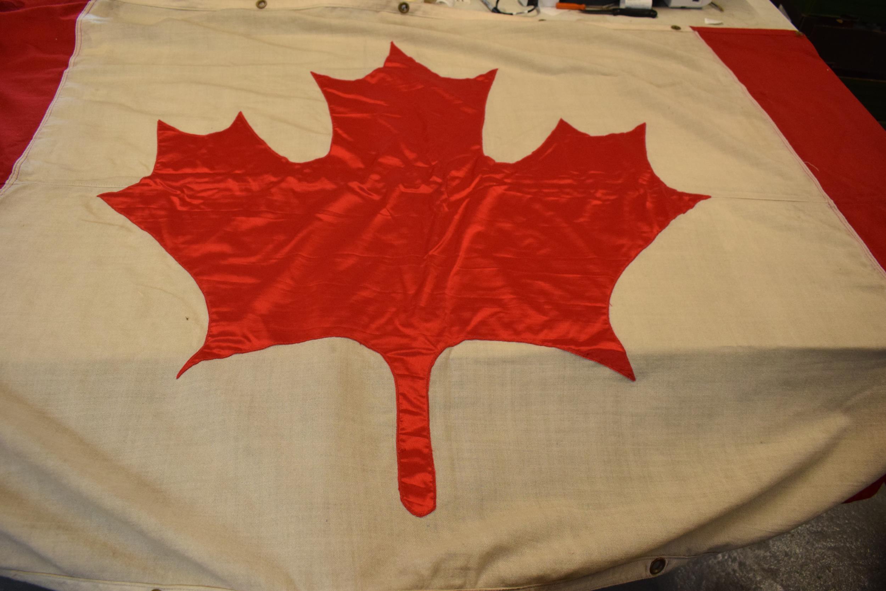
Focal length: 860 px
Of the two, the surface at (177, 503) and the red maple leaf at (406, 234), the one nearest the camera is the surface at (177, 503).
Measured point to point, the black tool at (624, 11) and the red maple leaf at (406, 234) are 27.6 inches apart.
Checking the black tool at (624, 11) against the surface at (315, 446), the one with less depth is the surface at (315, 446).
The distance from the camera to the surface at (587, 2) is 63.4 inches.
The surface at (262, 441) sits 41.0 inches from the camera.
